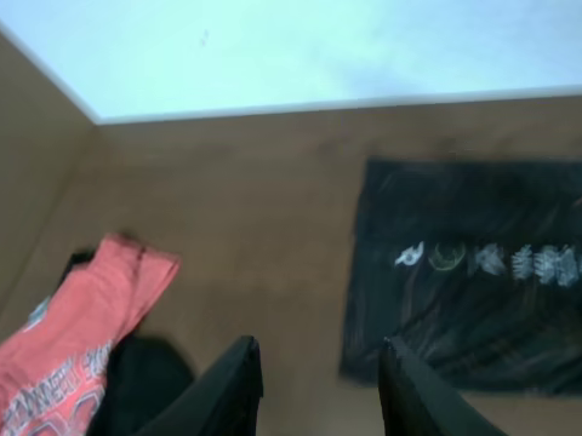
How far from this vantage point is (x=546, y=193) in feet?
1.713

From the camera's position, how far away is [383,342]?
0.496 meters

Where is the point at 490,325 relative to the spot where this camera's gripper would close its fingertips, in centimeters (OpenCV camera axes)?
(24.0, 9.9, 37.1)

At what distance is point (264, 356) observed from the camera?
53.5cm

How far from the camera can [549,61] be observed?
1.829 ft

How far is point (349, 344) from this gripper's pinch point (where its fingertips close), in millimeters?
439

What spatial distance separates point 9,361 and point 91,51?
20.88 inches

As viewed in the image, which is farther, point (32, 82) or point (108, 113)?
point (108, 113)

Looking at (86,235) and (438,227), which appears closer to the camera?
(438,227)

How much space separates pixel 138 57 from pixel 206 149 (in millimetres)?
193

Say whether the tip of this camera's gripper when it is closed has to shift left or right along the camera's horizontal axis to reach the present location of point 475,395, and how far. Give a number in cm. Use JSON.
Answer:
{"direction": "right", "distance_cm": 20.7}

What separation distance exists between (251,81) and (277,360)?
1.552 ft

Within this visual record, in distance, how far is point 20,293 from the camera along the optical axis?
2.372 ft

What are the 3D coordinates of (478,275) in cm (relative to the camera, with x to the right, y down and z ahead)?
(24.6, 7.6, 49.8)

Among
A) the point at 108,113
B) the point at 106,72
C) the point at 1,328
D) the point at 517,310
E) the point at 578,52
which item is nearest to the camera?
the point at 517,310

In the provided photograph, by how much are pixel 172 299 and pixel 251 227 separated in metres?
0.164

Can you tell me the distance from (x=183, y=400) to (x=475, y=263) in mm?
516

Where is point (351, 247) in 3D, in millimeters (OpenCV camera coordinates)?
(89, 43, 574)

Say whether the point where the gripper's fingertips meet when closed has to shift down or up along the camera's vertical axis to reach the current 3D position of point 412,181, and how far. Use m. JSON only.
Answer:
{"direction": "up", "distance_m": 0.091}

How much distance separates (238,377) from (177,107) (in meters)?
0.803

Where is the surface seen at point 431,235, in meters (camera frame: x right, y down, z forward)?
(0.199, 0.025, 0.545)

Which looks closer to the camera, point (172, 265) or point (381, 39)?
point (381, 39)

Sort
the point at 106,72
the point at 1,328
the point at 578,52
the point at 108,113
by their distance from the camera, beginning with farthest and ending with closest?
the point at 108,113 > the point at 106,72 > the point at 1,328 > the point at 578,52

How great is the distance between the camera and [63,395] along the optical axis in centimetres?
57.0

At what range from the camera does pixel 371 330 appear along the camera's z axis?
50.8cm

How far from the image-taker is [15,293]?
72.6 cm

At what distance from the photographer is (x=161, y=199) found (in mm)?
733
